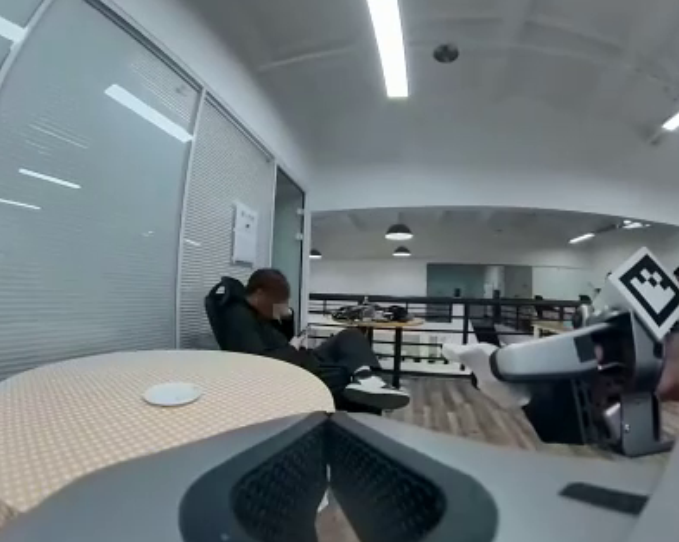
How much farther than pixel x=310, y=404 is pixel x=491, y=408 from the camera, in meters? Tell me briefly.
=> Something like 1.42 m.
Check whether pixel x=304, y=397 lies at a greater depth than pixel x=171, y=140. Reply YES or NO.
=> NO
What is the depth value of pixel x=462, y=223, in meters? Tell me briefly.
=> About 4.82 m.
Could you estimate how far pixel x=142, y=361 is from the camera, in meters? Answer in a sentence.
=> It's 0.79 m away.
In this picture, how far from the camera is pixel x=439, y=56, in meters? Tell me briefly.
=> Roughly 1.67 m from the viewpoint.
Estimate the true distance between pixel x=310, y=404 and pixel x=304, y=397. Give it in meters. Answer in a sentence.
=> That's roughly 0.04 m.
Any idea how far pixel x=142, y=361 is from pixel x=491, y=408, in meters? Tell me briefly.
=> Roughly 2.62 m in a straight line.
